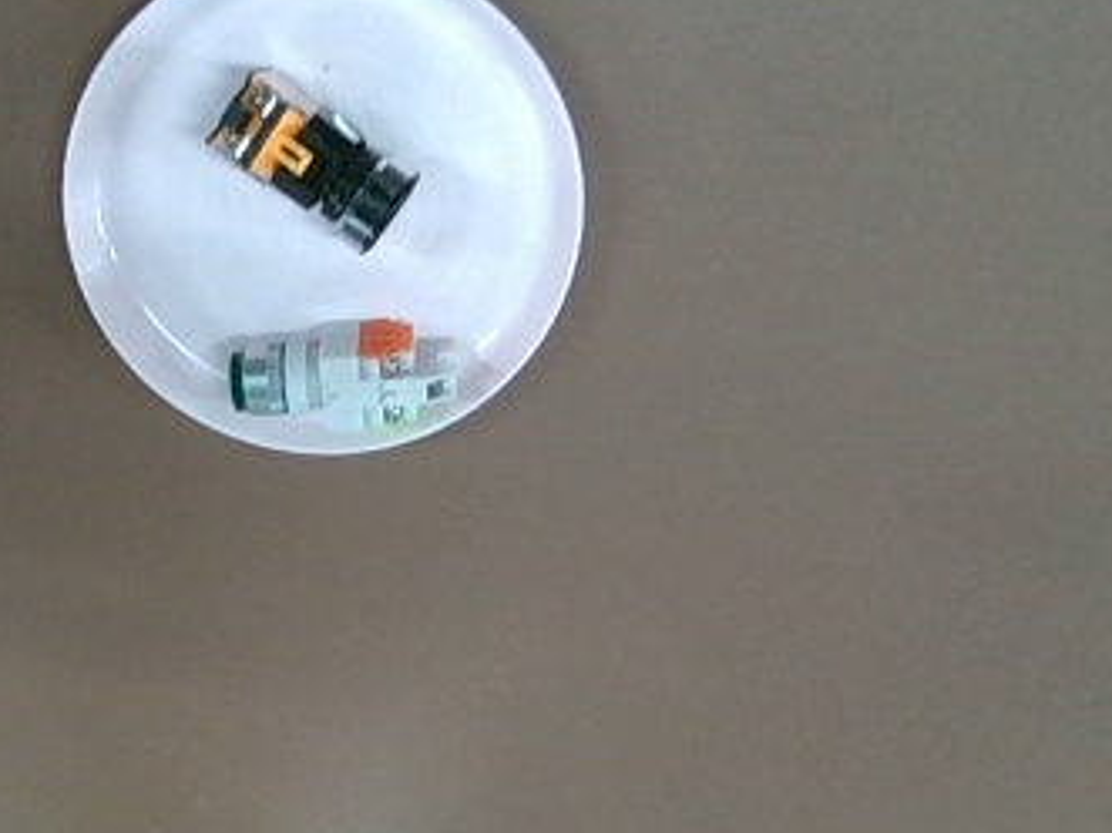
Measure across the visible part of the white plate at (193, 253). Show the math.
Actual size ≈ 18.4 cm
Opposite edges: (65, 196), (582, 196)
Apparent size = 582 − 65 = 517 px
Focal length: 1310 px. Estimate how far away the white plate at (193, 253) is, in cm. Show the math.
Depth = focal length × actual size / apparent size = 1310 × 18.4 / 517 = 46.6 cm
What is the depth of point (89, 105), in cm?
44.5
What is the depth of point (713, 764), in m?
0.581
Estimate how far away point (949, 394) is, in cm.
50.1
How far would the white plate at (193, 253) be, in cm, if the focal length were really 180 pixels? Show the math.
Depth = focal length × actual size / apparent size = 180 × 18.4 / 517 = 6.4 cm
